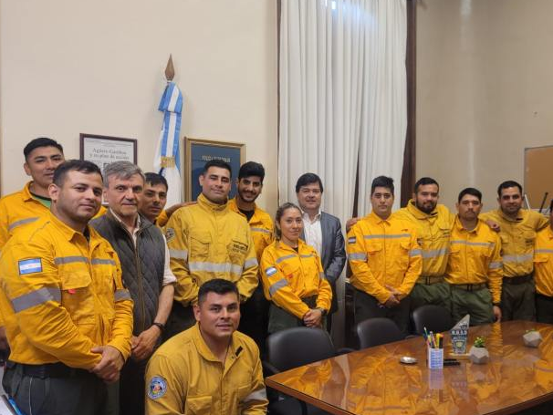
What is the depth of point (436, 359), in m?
2.559
